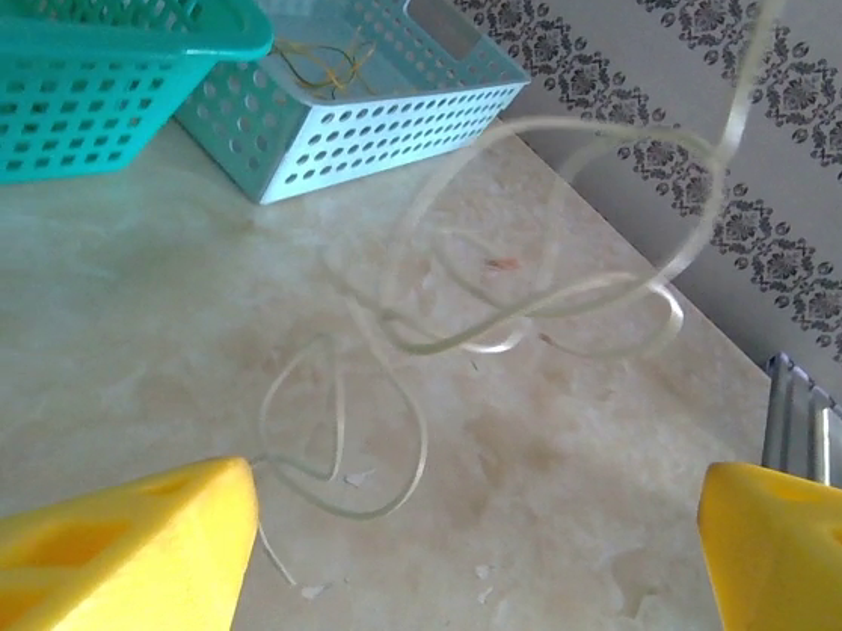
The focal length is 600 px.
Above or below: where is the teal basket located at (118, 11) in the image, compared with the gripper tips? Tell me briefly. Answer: In the image, the teal basket located at (118, 11) is above the gripper tips.
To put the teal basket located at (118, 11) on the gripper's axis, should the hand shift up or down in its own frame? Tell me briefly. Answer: It's up in the gripper's frame.
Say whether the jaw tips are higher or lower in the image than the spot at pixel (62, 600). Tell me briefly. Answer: The jaw tips are higher in the image.
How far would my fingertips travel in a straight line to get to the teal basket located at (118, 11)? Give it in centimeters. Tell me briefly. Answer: Approximately 32.0 cm.
